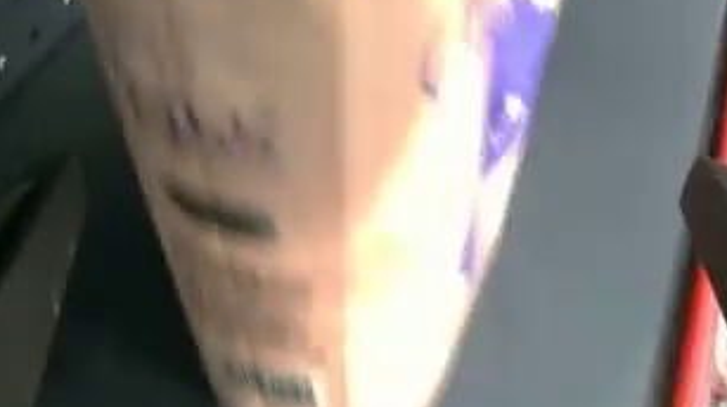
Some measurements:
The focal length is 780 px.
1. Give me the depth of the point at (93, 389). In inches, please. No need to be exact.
approx. 10 inches
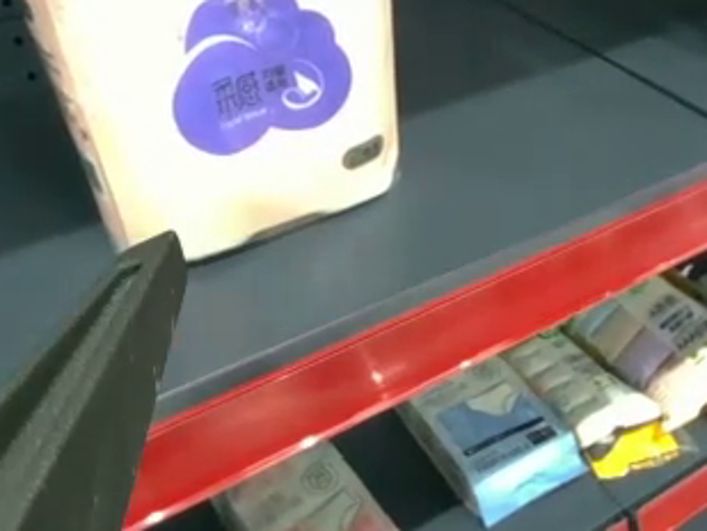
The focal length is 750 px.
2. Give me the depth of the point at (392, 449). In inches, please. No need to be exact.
approx. 31 inches
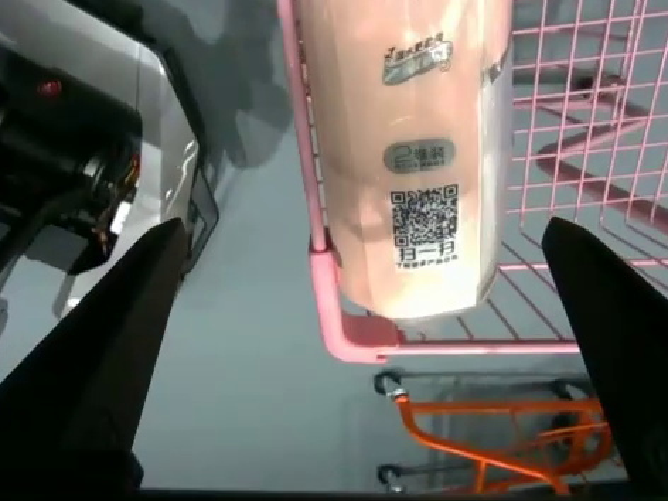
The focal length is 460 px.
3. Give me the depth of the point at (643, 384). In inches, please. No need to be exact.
approx. 3 inches
